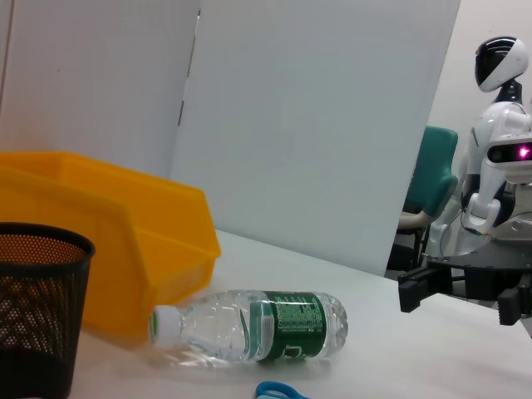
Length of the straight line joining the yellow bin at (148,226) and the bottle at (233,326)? ~18.1 cm
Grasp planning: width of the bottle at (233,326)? ~5.7 cm
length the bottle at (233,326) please ~17.9 cm
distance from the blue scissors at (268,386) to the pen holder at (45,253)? ~19.7 cm
